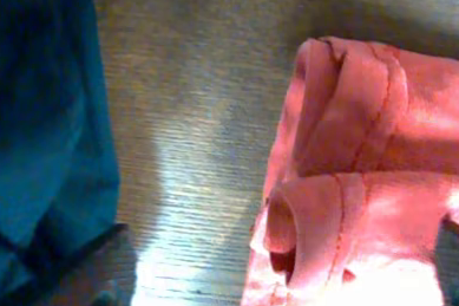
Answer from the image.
- aligned with the navy garment near (15,170) within 5 cm? Reply YES or NO.
- NO
- aligned with the red cloth near (421,137) within 2 cm? Reply YES or NO.
- NO
- The red cloth near (421,137) is how far from the camera? Give it in centimetres.
- 10.2 cm
- How far past the fingertips, in the pointing direction, is the navy garment near (15,170)? Give it in centimetres.
- 2.3 cm
